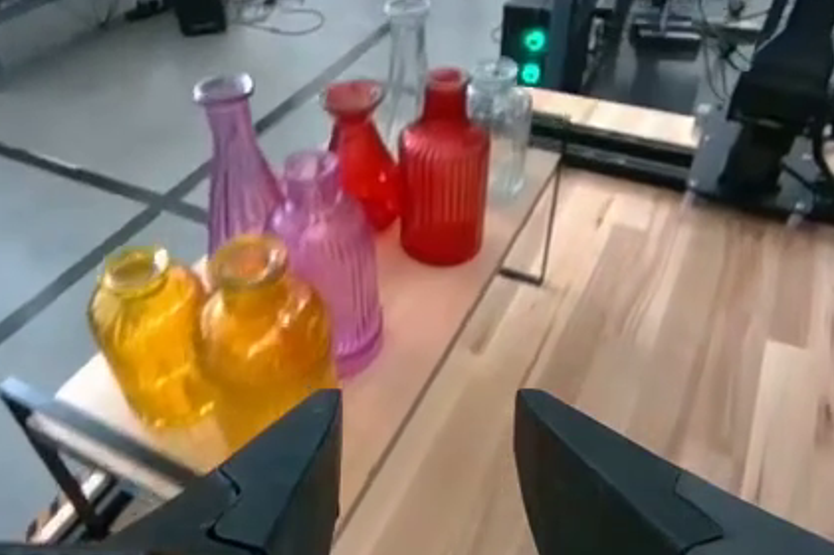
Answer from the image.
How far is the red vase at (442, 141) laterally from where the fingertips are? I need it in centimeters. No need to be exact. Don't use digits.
three centimetres right
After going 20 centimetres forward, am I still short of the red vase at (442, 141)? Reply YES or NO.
YES
